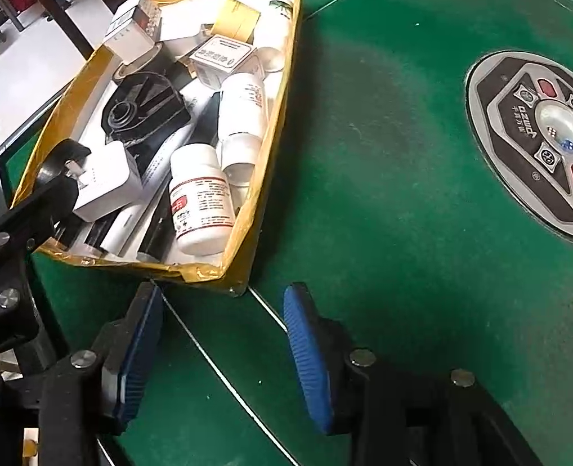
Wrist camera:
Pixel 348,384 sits 7.9 centimeters from the camera.
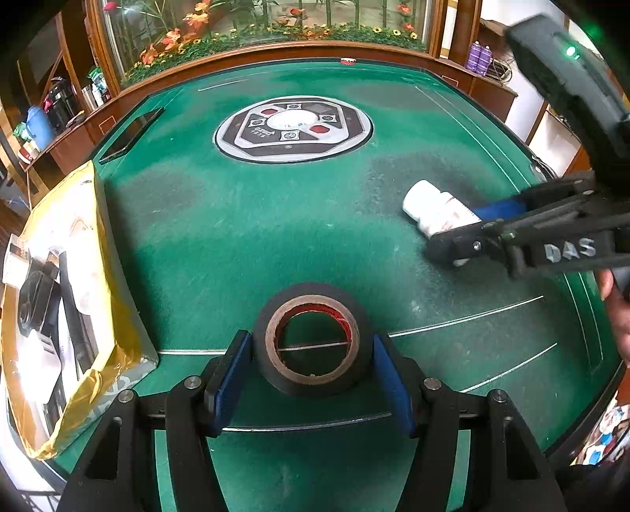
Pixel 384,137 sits 23.6 centimeters from the camera.
